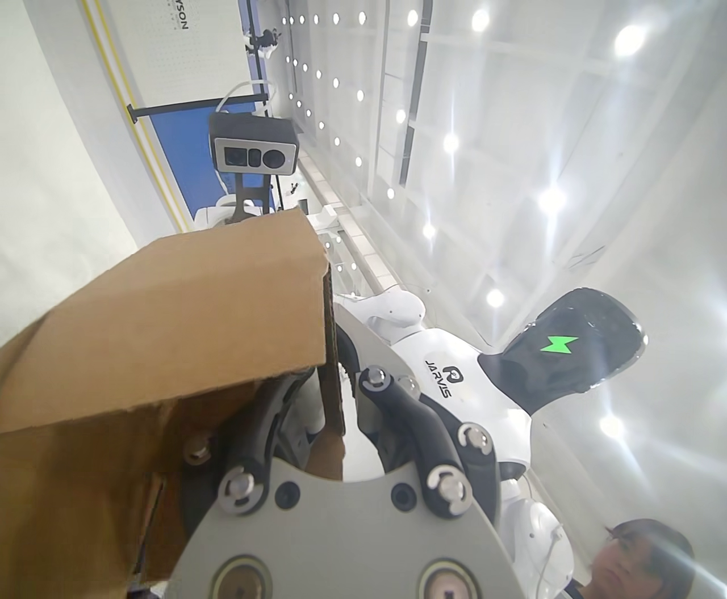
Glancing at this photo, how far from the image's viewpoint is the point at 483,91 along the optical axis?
3.98m

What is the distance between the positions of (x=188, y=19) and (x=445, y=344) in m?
2.91

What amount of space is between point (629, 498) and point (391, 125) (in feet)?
24.06

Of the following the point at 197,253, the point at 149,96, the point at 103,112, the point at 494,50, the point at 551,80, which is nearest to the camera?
the point at 197,253

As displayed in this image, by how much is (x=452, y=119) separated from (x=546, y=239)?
8.251ft

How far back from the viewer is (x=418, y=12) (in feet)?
13.52

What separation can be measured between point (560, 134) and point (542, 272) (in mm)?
1912

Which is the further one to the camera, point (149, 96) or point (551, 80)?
point (551, 80)

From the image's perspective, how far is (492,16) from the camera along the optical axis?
346.5 cm

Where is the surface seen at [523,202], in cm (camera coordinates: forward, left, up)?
(403.0, -267.7, 155.9)

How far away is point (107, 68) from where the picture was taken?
1.88 m

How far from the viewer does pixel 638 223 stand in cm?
310.5

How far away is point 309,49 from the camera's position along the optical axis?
6.25m

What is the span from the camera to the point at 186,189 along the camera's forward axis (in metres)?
2.69

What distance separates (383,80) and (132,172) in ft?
16.74

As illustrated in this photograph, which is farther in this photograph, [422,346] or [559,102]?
[559,102]

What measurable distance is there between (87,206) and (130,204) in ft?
7.46

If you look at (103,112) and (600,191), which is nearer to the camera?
(103,112)

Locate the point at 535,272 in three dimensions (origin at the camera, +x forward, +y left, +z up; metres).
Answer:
(4.184, -2.964, 0.504)

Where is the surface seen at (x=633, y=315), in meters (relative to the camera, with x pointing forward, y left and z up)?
(0.430, -0.484, -0.019)

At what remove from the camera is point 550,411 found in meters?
4.10

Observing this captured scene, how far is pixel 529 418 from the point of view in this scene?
0.50 m

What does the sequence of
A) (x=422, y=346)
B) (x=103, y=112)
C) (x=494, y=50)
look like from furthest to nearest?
(x=494, y=50)
(x=103, y=112)
(x=422, y=346)
